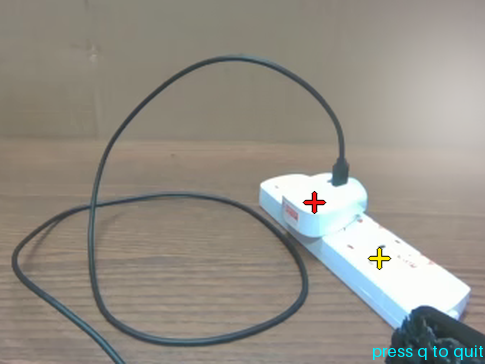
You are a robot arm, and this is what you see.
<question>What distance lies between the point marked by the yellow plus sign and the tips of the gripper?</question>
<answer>12.3 inches</answer>
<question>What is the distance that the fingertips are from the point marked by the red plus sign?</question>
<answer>12.4 inches</answer>
